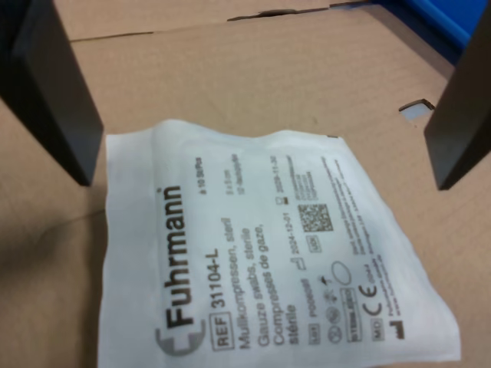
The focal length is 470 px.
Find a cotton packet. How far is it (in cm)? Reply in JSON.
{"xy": [268, 253], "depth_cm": 11.2}
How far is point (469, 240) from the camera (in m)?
0.187
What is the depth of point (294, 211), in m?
0.122
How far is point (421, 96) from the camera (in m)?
0.246
